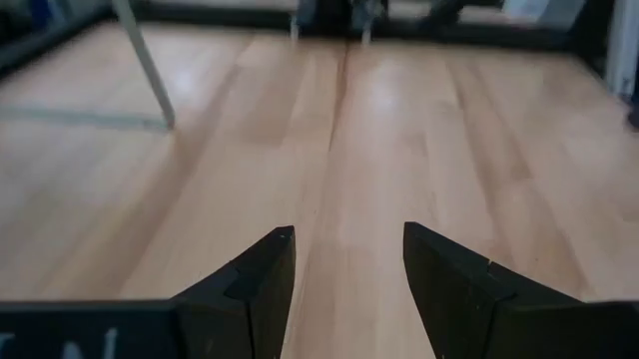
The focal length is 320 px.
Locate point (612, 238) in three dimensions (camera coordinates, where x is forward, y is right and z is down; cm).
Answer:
(23.6, 21.5, 4.1)

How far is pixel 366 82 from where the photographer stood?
0.393 meters

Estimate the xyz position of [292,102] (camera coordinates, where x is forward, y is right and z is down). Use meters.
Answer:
(0.356, -0.033, -0.089)

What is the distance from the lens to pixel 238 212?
0.244m

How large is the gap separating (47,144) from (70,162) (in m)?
0.041

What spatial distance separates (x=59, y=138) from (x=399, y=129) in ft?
1.073

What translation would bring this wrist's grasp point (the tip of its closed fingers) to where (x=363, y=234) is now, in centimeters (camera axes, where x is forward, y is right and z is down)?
(12.4, 2.0, 1.9)

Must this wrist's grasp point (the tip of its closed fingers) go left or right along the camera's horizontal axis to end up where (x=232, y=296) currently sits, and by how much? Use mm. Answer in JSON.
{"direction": "left", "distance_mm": 27}

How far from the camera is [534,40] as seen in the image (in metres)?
0.463

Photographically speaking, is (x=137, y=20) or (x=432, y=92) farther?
(x=137, y=20)

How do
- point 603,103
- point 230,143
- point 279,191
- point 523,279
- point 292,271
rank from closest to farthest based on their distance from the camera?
point 523,279 < point 292,271 < point 279,191 < point 230,143 < point 603,103

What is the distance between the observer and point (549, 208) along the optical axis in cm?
25.6

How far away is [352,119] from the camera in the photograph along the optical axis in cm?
33.6

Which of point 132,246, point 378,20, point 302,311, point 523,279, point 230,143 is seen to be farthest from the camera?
point 378,20

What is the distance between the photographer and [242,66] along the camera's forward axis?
0.413 metres

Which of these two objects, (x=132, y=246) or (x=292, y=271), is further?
(x=132, y=246)

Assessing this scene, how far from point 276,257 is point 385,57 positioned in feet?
1.397

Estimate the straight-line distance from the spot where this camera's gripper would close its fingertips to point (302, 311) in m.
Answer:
0.103

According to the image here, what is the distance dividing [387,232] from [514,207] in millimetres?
109

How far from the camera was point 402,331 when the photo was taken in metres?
0.185

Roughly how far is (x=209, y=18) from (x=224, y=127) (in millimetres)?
277

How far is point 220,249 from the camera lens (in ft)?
0.725

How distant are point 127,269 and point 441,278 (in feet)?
0.671

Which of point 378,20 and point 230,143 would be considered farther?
point 378,20

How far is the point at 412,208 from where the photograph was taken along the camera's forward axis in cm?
25.2

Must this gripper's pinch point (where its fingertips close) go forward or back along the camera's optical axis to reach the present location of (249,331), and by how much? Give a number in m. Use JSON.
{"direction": "back", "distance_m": 0.051}

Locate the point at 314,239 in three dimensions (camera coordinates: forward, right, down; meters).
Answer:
(0.229, -0.006, 0.040)
